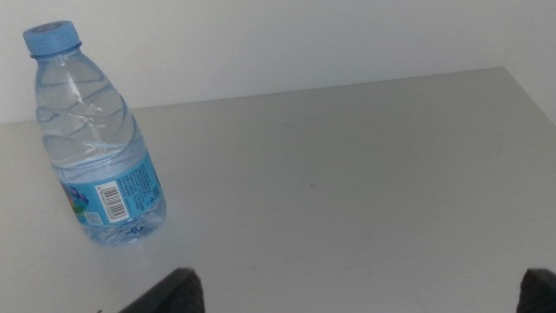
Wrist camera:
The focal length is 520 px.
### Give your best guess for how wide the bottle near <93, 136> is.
In reality, the bottle near <93, 136> is 61mm wide.

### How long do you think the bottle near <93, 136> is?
Along its longest axis, the bottle near <93, 136> measures 164mm.

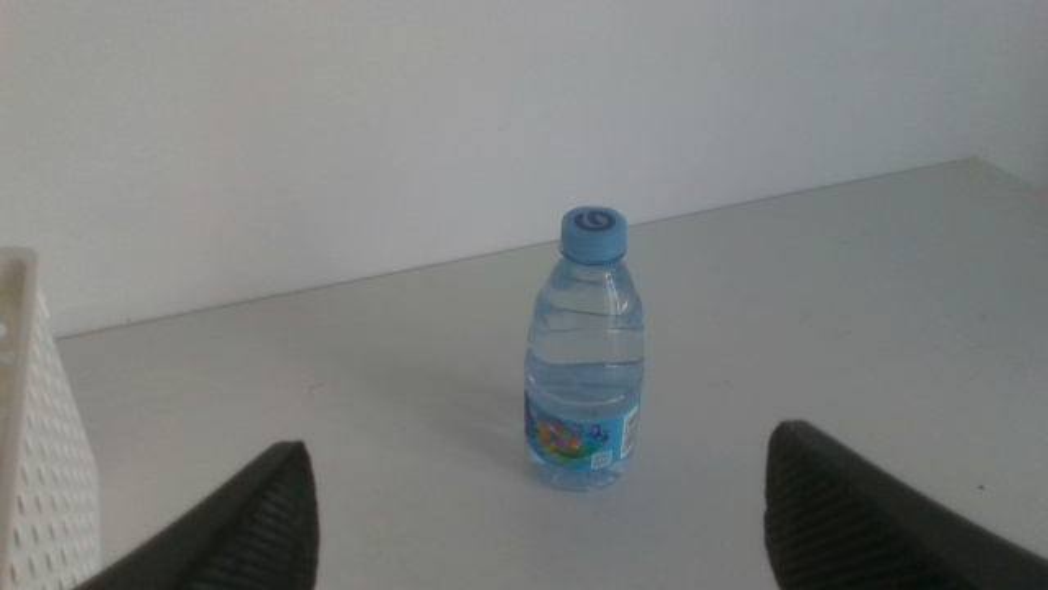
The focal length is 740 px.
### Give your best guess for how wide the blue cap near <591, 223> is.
In reality, the blue cap near <591, 223> is 29mm wide.

